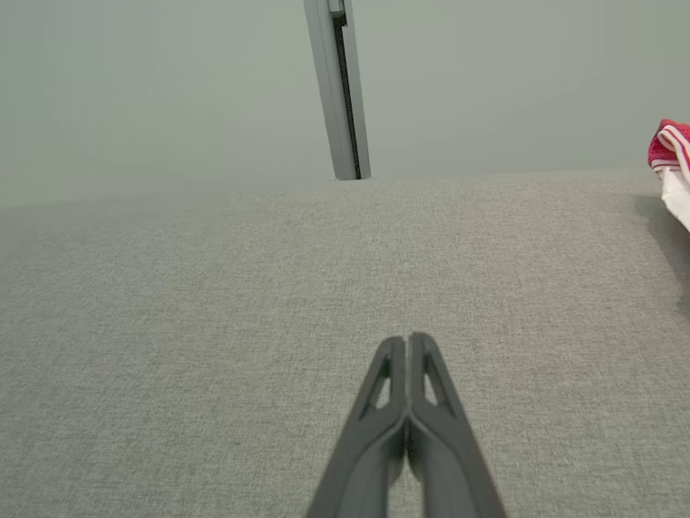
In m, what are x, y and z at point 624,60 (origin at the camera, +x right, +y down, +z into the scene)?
(0.421, -0.302, 0.665)

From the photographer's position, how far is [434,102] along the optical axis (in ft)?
2.46

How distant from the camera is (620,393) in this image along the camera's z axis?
185 millimetres

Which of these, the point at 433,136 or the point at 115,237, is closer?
the point at 115,237

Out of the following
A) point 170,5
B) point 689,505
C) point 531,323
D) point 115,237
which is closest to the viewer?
point 689,505

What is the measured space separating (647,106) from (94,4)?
2.869ft

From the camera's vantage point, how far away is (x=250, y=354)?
24.0cm

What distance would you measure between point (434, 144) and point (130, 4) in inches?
20.21

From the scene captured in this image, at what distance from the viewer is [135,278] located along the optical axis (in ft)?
1.06

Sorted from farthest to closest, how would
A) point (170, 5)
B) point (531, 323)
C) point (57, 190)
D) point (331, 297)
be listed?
point (57, 190), point (170, 5), point (331, 297), point (531, 323)

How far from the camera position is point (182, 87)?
809mm

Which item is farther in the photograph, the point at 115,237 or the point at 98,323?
the point at 115,237

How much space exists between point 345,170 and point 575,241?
0.58 metres

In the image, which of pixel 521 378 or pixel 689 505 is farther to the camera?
pixel 521 378

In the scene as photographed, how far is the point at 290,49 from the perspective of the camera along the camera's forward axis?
2.467 ft

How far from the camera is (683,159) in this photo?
0.28 meters

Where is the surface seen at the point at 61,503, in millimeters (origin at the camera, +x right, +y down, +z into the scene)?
(-116, 100, 186)

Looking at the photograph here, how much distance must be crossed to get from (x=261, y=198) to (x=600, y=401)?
347mm

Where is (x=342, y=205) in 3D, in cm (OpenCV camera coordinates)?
(-0.2, -4.6, 40.3)

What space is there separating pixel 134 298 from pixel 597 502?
0.28 m

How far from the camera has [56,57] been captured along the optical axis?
0.82 metres

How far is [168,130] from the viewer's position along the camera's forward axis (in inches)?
33.59

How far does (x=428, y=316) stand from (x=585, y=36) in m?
0.63
